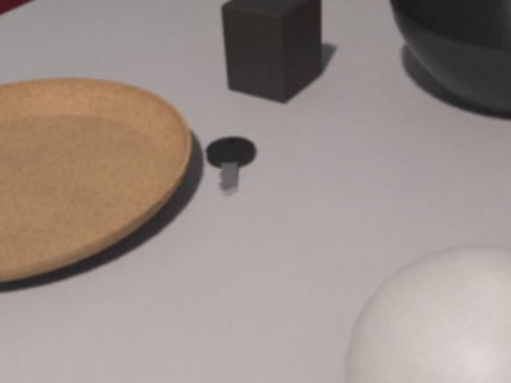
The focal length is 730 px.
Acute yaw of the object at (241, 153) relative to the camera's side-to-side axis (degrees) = 75
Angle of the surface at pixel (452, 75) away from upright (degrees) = 36
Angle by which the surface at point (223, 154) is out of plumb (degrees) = 90
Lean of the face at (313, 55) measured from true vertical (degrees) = 0
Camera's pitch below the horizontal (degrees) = 34
